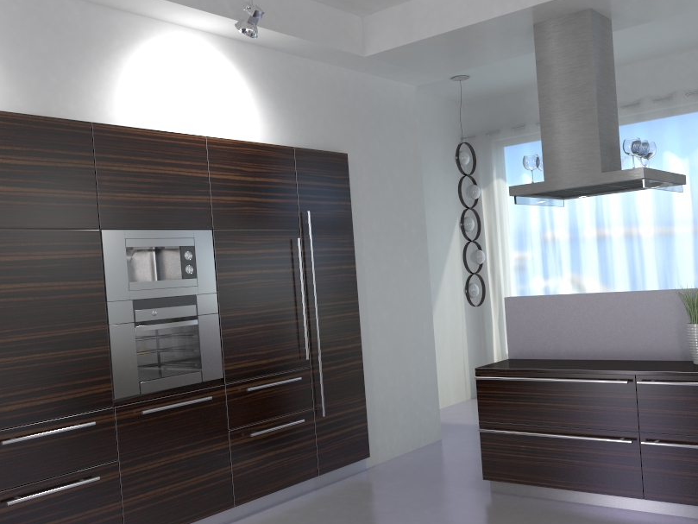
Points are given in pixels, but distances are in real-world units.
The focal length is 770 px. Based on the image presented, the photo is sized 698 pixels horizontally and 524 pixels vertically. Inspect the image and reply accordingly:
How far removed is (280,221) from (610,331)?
2.38 meters

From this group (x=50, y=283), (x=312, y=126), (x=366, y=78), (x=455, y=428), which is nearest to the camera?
(x=50, y=283)

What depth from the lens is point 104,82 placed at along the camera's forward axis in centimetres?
453

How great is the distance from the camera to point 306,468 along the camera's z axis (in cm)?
546

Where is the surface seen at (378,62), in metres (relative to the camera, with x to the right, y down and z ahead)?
(0.23, -1.57, 6.09)

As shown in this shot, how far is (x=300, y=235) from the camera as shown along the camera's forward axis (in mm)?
5580

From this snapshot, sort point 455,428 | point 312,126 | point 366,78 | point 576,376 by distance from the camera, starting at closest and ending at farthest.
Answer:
point 576,376 < point 312,126 < point 366,78 < point 455,428

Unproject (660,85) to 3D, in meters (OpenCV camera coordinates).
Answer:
(3.15, -1.79, 7.66)

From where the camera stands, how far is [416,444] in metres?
6.57

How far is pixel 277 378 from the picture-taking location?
530 cm

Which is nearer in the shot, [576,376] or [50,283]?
[50,283]

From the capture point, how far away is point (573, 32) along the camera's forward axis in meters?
5.17

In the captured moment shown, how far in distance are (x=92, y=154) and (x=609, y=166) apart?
3311mm

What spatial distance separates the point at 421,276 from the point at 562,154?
77.4 inches

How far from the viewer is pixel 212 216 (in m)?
4.98

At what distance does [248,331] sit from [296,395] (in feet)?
2.08

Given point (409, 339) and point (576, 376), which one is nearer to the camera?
point (576, 376)

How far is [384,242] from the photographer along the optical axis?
6.42 metres

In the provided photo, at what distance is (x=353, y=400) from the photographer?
19.3 feet

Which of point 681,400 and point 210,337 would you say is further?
point 210,337

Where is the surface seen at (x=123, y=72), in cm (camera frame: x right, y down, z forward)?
(-133, -112, 463)

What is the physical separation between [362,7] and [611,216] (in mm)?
3776

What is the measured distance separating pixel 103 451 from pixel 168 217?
4.65 ft
